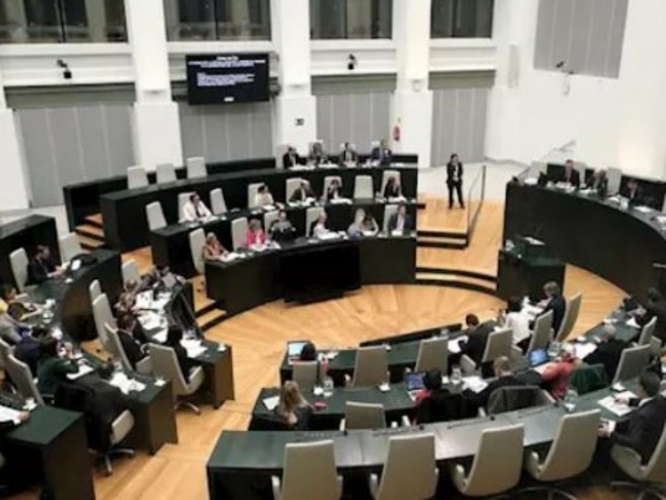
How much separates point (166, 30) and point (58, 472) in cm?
1349

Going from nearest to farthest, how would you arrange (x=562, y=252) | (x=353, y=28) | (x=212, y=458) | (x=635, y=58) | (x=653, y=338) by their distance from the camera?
(x=212, y=458) → (x=653, y=338) → (x=562, y=252) → (x=635, y=58) → (x=353, y=28)

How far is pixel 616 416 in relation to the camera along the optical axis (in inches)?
243

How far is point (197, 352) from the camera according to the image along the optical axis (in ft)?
28.3

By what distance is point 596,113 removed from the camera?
59.0 ft

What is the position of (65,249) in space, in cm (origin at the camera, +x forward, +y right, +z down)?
(1167, -444, -1)

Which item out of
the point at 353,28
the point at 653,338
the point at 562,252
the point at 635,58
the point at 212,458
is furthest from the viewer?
the point at 353,28

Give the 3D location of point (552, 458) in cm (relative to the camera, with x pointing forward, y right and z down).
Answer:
(555, 179, 170)

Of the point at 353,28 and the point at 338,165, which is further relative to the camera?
the point at 353,28

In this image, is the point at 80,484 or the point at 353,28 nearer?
the point at 80,484

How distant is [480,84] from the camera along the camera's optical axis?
2095 centimetres

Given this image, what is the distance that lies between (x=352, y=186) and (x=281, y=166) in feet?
5.44

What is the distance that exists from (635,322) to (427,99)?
12.2m

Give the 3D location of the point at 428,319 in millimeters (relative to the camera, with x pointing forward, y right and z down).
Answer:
(11778, 1648, 1202)

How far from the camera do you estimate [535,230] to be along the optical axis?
13.8 metres

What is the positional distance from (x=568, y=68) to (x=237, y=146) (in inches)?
367

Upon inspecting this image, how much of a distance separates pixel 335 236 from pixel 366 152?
7619mm

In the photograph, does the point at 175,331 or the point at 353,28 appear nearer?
the point at 175,331

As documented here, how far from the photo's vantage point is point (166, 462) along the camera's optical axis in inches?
283

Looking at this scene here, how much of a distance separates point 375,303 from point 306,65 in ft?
26.6

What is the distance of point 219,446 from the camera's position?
5.72m

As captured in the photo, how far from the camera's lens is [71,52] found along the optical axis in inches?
631

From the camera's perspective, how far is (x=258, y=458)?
5547 millimetres
